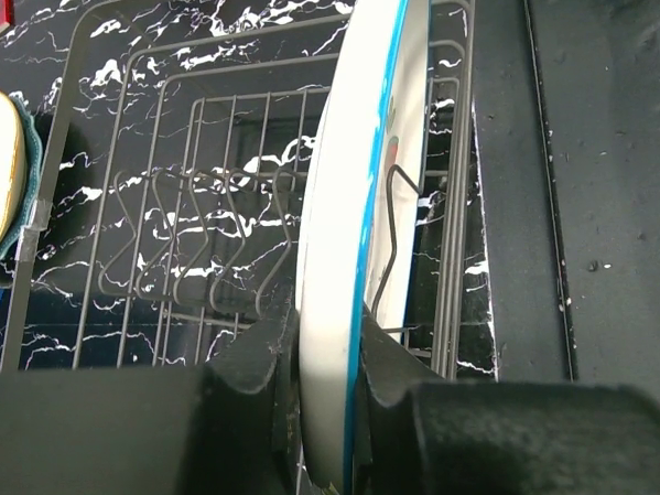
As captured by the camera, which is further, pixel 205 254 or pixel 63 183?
pixel 63 183

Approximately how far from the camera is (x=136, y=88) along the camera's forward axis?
1.355 ft

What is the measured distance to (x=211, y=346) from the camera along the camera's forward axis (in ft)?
1.103

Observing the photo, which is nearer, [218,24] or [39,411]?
[39,411]

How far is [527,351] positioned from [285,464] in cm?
20.6

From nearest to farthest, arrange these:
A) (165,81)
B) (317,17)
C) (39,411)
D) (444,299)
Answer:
1. (39,411)
2. (444,299)
3. (317,17)
4. (165,81)

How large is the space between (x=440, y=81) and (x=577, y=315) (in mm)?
171

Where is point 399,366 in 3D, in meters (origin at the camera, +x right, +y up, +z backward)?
(0.014, -0.023, -0.084)

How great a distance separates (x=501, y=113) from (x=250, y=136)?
0.190m

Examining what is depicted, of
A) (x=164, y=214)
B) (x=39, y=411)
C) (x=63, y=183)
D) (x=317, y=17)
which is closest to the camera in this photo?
(x=39, y=411)

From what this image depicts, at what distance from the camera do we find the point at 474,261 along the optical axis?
266 mm

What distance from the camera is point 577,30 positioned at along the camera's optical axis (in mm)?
258

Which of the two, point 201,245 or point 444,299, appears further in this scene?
point 201,245

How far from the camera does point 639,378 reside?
222 mm

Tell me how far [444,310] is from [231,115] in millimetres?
234

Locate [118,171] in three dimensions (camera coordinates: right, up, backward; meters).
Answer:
(-0.201, 0.072, -0.407)

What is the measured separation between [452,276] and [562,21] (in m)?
0.172

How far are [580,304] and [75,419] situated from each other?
0.262m

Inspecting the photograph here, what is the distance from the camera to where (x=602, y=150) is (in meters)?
0.244

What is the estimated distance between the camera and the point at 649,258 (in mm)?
227

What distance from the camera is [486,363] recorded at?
25.5 cm

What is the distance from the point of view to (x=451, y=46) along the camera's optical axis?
292 mm

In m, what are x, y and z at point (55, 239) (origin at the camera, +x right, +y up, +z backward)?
(-0.276, 0.008, -0.430)
